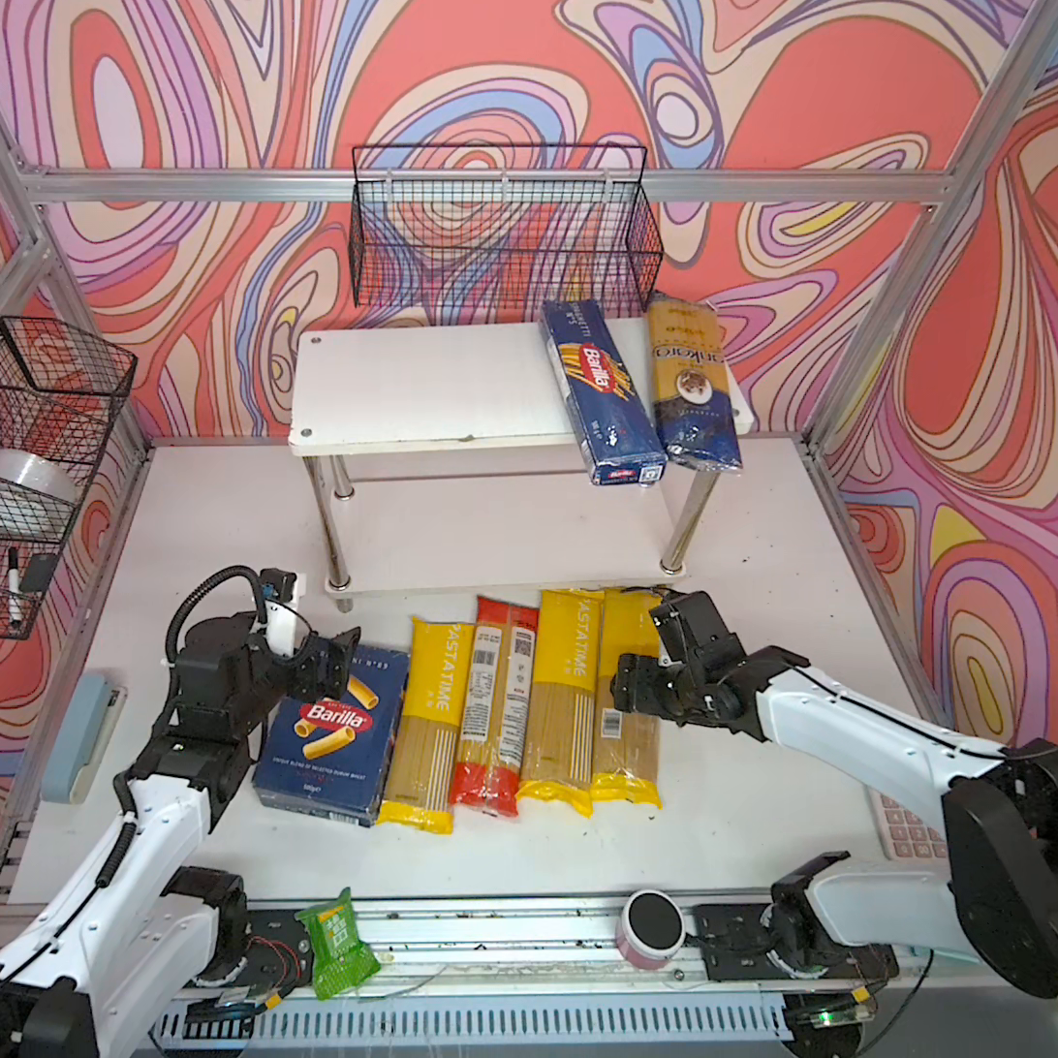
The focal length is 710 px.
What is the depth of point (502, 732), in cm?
87.6
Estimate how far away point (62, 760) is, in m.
0.83
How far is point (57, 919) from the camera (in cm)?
45.5
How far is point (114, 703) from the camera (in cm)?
91.5
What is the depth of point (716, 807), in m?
0.85
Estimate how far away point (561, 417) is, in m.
0.77
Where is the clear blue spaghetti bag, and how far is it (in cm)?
(695, 411), 73.8 cm
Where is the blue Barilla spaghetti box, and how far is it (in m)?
(614, 426), 0.750 m
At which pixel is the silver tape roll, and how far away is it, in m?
(20, 490), 0.707 m
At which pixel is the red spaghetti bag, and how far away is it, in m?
(487, 766), 0.840 m
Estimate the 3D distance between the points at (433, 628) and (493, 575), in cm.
10.9
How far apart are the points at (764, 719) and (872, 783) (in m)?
0.10
